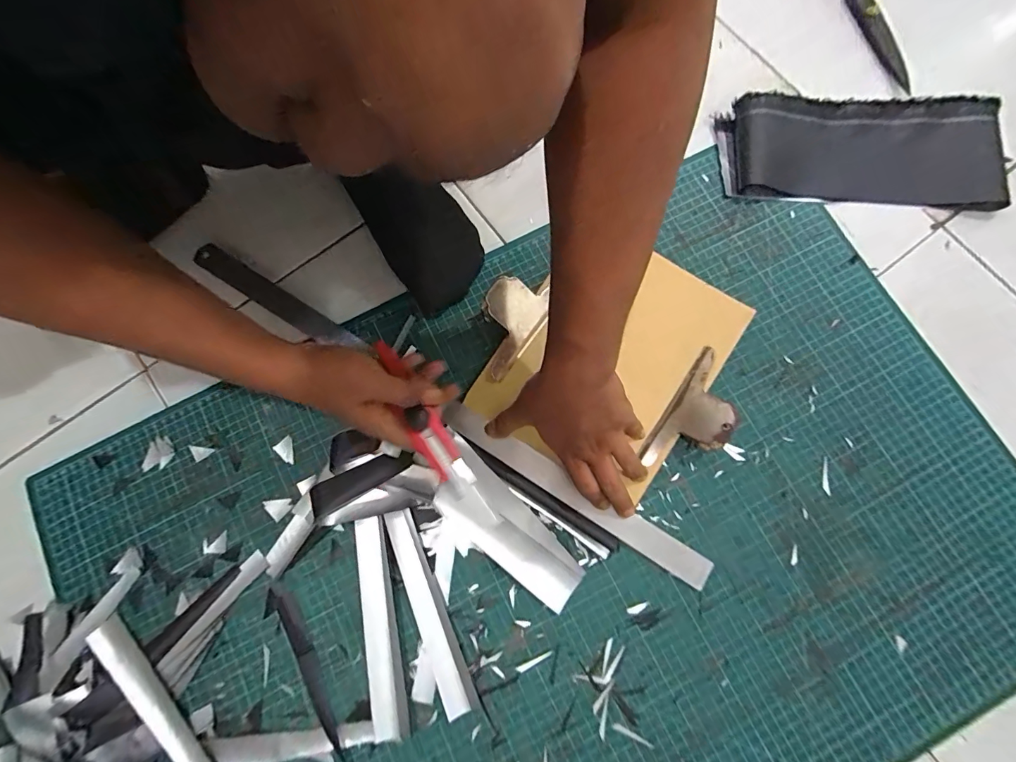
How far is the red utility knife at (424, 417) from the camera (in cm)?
37.0
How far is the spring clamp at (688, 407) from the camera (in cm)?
41.9
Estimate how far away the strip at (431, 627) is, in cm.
40.3
